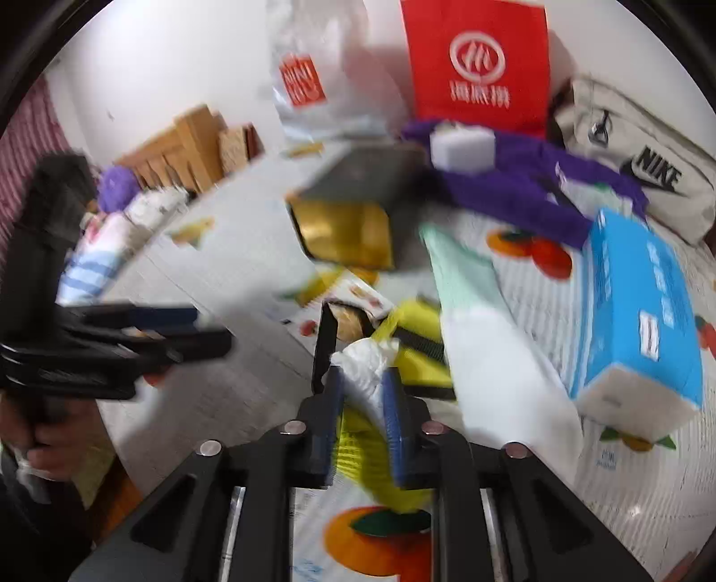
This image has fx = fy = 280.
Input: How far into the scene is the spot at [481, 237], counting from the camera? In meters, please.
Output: 0.223 m
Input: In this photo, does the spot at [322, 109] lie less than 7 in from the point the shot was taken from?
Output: no
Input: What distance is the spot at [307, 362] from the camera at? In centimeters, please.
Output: 16.8 cm
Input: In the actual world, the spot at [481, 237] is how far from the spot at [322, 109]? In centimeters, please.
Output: 35.1 cm
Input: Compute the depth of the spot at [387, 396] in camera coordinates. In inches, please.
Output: 3.9 in
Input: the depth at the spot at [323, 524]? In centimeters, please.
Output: 10.6 cm
